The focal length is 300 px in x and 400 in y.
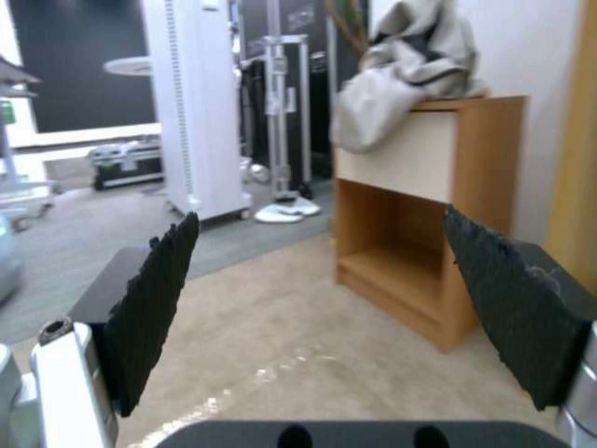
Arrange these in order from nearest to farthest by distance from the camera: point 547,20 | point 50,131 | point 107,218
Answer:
point 547,20 → point 107,218 → point 50,131

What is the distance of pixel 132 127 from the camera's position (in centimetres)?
473.4

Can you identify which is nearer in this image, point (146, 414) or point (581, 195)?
point (581, 195)

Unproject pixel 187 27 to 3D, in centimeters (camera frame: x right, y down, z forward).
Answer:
(-51.6, -68.2, 138.3)

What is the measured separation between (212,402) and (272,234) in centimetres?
85.1

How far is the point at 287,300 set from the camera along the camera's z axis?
0.97m

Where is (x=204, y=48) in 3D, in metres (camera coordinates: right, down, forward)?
(-0.452, -0.632, 1.435)

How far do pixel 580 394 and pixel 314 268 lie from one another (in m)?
1.08

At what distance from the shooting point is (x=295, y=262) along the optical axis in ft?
3.92

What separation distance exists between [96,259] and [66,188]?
175.6cm

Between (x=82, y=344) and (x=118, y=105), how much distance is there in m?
5.48

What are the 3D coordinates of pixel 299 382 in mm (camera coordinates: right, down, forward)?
(-1, 271, 689)

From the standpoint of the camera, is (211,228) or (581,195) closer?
(581,195)

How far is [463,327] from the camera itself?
76.2 centimetres

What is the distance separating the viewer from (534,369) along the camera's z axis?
0.267ft

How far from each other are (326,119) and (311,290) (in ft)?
4.30

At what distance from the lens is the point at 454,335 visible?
2.447ft

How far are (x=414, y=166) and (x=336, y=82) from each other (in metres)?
1.55

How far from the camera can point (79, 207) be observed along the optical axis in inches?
83.89

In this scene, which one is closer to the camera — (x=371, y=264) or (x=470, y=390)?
(x=470, y=390)

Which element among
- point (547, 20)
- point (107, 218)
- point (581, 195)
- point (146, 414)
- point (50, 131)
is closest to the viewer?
point (581, 195)

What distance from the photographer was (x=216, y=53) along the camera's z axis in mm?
1468

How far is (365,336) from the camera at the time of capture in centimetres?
80.8
